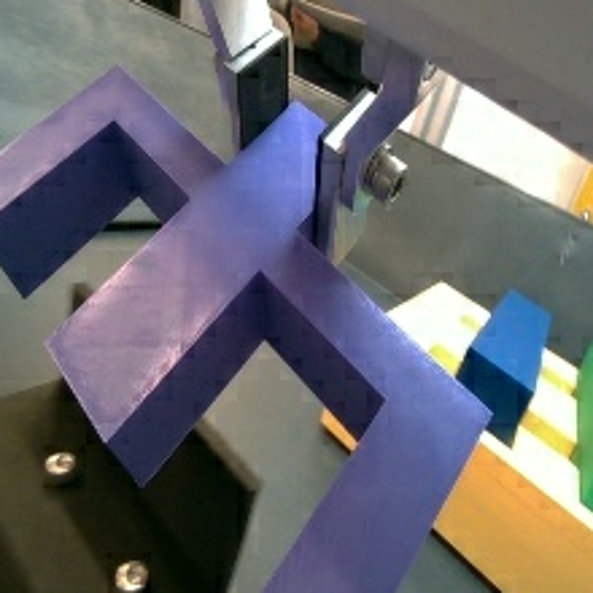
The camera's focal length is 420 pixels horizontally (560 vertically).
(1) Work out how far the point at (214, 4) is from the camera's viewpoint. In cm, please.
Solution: around 11.7 cm
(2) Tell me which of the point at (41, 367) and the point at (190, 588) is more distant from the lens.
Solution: the point at (41, 367)
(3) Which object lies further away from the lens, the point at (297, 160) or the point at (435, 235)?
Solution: the point at (435, 235)
